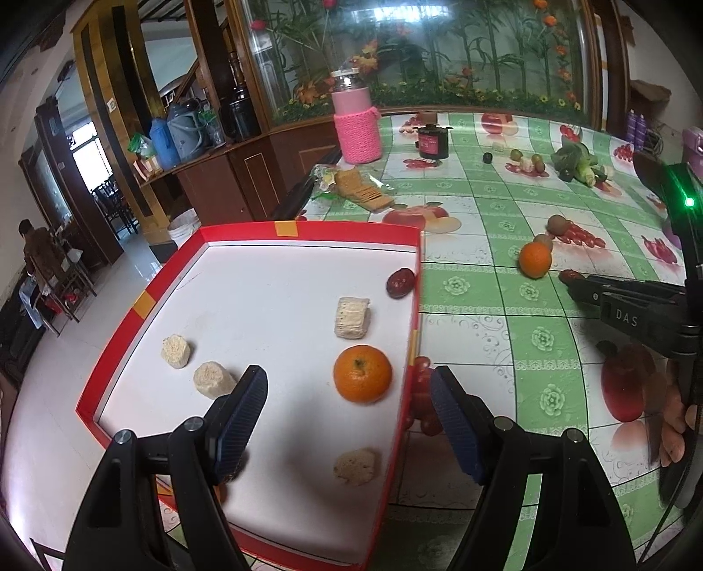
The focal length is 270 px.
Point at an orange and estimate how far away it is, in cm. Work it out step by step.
Pixel: (362, 373)
Opposite edges: (333, 374), (391, 374)
Span in the image = 391 - 333 = 58 px
Actual span ≈ 3.3 cm
Depth = focal length × actual span / span in the image = 270 × 3.3 / 58 = 15.4 cm
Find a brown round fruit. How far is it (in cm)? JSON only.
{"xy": [401, 282], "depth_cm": 20.5}
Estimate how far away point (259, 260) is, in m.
0.272
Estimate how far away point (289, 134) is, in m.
1.185
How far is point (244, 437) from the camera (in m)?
0.081
